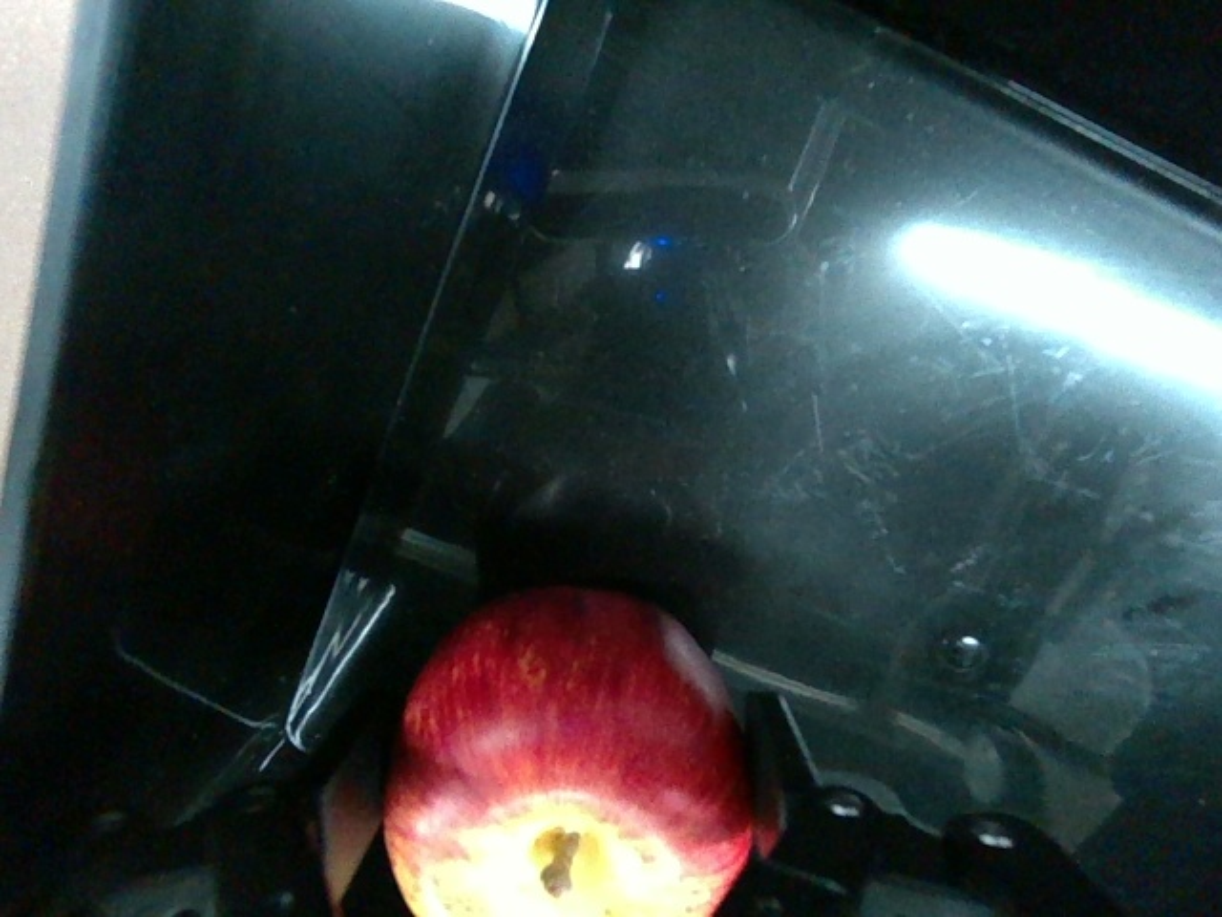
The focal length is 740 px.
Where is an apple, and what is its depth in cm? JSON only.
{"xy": [566, 778], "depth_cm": 12.1}
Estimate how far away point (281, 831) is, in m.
0.104
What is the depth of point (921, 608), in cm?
17.7
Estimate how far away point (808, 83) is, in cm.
14.2
